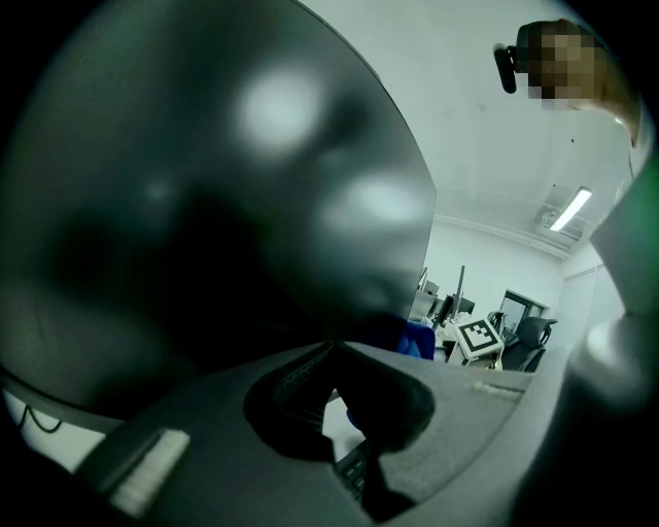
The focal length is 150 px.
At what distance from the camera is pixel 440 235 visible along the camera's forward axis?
3.171m

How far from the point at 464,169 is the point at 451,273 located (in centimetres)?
211.5

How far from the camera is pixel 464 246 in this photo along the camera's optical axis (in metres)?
2.791

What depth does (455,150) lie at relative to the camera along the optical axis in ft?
6.006

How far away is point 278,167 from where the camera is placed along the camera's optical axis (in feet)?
0.251

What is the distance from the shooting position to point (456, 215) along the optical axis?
3311 mm

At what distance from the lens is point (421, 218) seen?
21.0 cm

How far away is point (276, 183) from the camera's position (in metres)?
0.077

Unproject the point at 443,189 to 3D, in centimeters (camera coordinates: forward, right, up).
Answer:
(284.4, 248.5, 166.6)

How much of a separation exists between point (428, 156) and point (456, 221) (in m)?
1.545

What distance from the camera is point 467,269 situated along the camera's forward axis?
2691 millimetres

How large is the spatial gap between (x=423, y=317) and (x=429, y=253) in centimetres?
248.7

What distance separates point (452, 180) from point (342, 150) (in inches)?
148.20

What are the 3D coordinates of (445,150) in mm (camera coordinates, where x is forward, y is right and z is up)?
(1952, 1938, 1947)

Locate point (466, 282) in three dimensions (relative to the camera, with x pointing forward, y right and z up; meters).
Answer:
(2.665, 2.846, -0.386)

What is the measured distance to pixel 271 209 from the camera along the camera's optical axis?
80 millimetres
